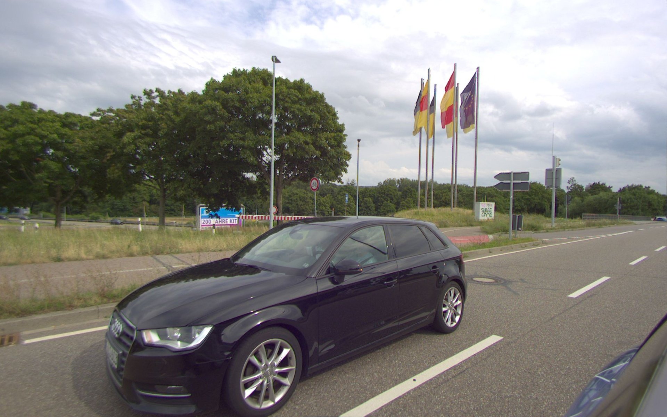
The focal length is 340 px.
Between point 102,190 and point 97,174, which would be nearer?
point 97,174

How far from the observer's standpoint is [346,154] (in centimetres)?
2728

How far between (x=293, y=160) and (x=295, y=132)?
17.2ft

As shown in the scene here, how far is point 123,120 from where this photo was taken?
91.0 ft

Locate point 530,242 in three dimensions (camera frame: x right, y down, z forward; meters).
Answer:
(8.83, 1.57, 15.06)

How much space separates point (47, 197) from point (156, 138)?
17.3 metres

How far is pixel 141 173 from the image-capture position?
31.9 meters

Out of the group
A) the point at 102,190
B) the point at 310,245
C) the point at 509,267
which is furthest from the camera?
the point at 102,190

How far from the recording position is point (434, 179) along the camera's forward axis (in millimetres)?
52873

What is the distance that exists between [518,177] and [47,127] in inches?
1480

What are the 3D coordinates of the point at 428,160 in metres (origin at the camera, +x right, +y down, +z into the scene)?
(13.57, -5.73, 47.03)

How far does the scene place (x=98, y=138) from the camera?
2996 centimetres

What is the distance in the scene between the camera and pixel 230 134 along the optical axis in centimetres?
2428

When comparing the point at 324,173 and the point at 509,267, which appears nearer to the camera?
the point at 509,267

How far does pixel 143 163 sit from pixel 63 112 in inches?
514

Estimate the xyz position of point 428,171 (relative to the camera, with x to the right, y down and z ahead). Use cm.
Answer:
(1358, -440, 4704)

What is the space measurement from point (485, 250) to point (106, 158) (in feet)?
107

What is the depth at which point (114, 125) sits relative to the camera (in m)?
28.9

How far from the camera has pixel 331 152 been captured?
86.5 ft

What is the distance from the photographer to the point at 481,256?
35.0 feet

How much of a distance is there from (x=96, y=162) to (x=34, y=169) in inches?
247

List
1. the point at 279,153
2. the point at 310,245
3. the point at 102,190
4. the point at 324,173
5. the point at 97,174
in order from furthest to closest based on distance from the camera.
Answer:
the point at 102,190
the point at 97,174
the point at 279,153
the point at 324,173
the point at 310,245

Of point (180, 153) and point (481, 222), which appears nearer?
point (180, 153)
